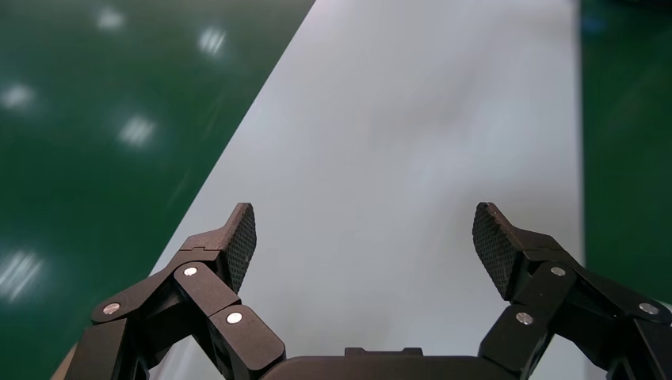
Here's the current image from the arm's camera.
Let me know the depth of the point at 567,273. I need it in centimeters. The camera is 10.2 centimeters from the point at 567,273.
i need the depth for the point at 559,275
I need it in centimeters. Roughly 10.1 centimeters from the viewpoint.
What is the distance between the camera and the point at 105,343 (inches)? 3.2 inches.
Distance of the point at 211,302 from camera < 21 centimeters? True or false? True
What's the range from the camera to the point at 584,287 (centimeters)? Roughly 10.3 centimeters from the viewpoint.
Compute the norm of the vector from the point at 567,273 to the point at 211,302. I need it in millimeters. I get 103 millimeters.
